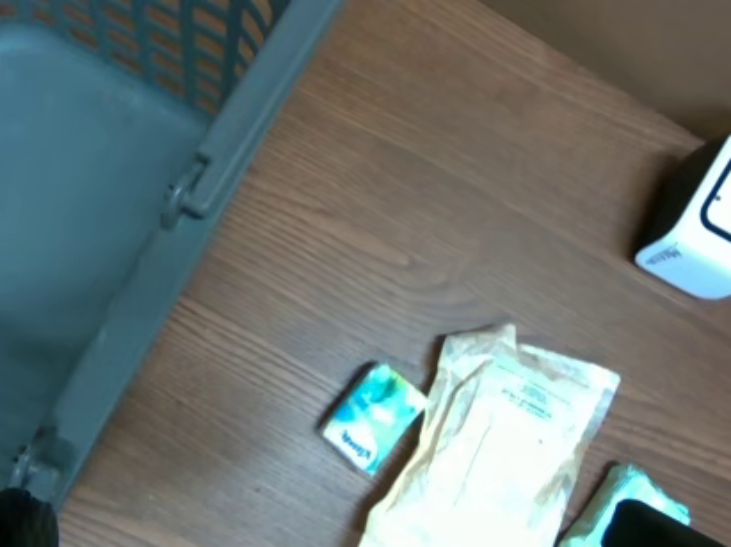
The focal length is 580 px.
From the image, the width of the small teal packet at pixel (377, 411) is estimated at 5.1 cm.
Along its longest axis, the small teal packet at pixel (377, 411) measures 7.4 cm.
